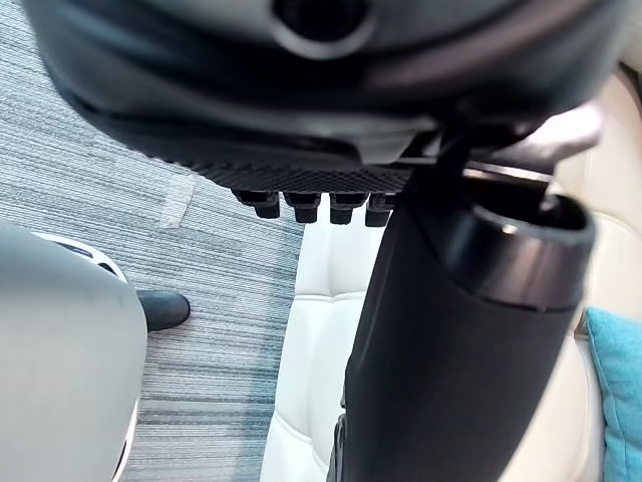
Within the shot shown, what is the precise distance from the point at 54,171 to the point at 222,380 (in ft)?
1.596

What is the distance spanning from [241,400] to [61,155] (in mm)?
567

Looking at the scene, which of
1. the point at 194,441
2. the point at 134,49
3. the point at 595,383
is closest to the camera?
the point at 134,49

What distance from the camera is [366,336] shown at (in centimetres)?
6.3

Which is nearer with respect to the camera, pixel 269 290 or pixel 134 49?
pixel 134 49

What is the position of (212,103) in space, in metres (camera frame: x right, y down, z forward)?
(-0.018, -0.023, 0.045)

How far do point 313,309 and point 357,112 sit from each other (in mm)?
492

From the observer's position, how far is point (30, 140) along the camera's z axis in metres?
0.504

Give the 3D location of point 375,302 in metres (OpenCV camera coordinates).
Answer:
(0.009, 0.010, 0.062)

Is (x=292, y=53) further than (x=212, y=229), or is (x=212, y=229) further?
(x=212, y=229)

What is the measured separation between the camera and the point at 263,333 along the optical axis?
64.9 cm

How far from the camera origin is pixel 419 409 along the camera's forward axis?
0.178 ft

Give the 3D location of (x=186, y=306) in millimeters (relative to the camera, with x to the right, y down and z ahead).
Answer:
(-282, 95, 571)

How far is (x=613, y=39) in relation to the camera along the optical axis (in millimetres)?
41

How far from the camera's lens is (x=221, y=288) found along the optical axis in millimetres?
617

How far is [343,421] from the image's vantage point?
80mm

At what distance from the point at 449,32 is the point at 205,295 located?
0.639 m

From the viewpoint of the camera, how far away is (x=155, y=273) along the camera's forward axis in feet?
1.865

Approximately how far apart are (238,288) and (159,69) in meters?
0.622

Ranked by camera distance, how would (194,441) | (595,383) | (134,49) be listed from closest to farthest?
(134,49) < (595,383) < (194,441)

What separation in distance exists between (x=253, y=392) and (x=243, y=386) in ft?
0.087

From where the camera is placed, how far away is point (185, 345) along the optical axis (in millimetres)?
586

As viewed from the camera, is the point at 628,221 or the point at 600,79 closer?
the point at 600,79
